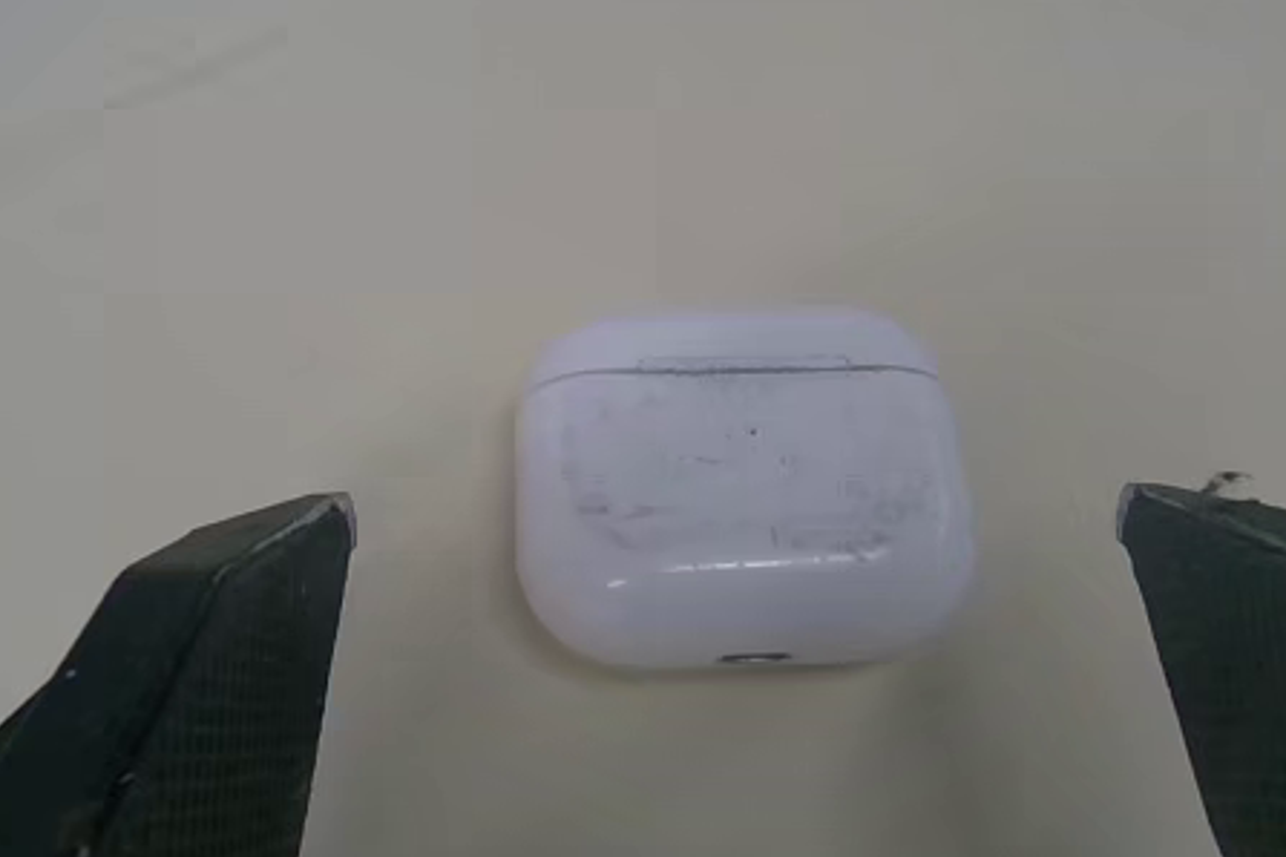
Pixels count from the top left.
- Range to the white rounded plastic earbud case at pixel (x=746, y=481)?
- Depth: 12.0cm.
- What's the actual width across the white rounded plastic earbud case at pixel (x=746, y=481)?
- Around 4.9cm, I'd say.
